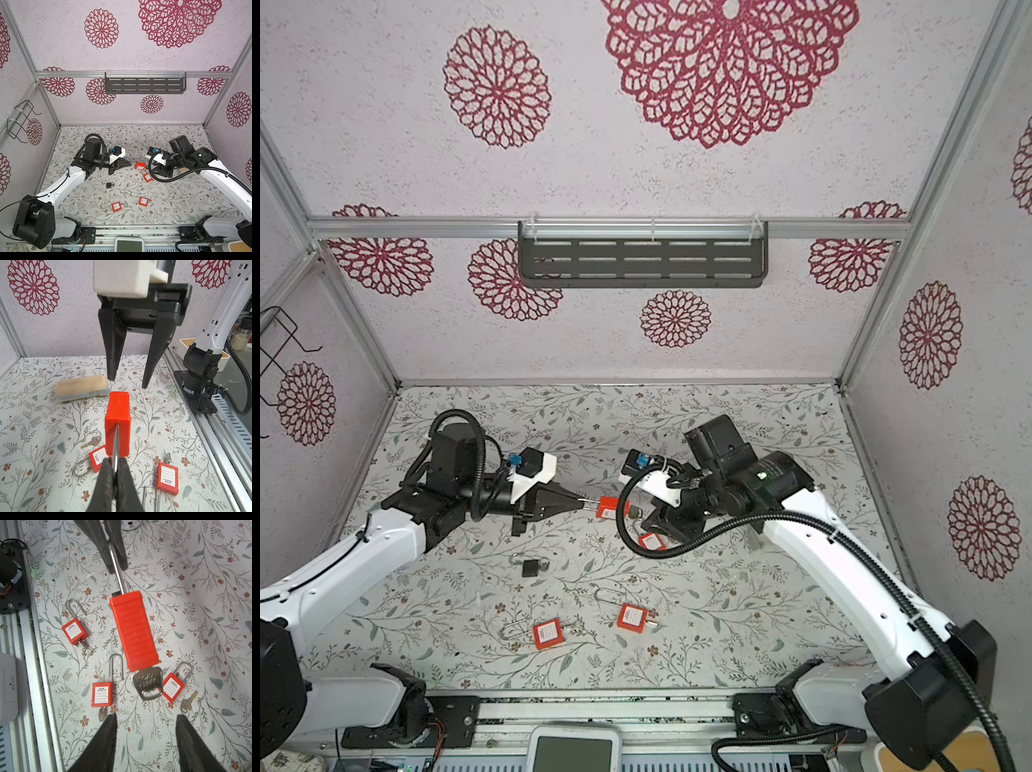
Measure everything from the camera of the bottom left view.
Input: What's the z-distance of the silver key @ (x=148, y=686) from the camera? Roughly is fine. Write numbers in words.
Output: four inches
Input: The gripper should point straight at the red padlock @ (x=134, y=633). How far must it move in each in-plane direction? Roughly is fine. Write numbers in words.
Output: left zero inches and up two inches
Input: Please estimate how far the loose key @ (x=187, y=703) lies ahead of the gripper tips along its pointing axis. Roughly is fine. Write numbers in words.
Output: six inches
